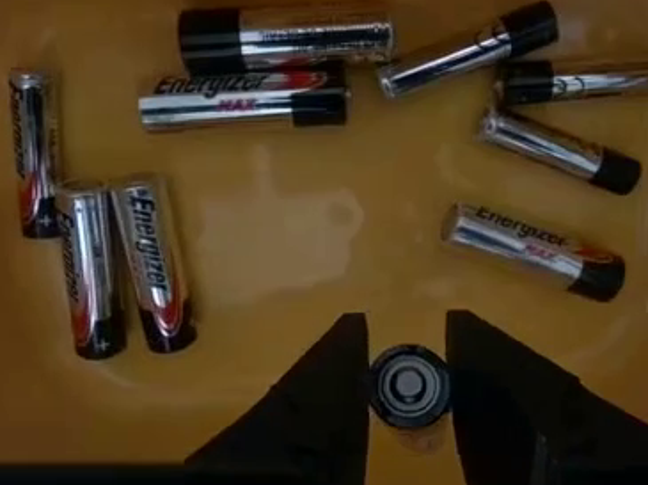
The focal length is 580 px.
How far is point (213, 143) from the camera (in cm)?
15.1
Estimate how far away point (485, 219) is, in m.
0.154
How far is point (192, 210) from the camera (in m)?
0.159
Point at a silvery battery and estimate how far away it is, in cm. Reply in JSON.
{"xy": [82, 198], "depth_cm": 14.6}
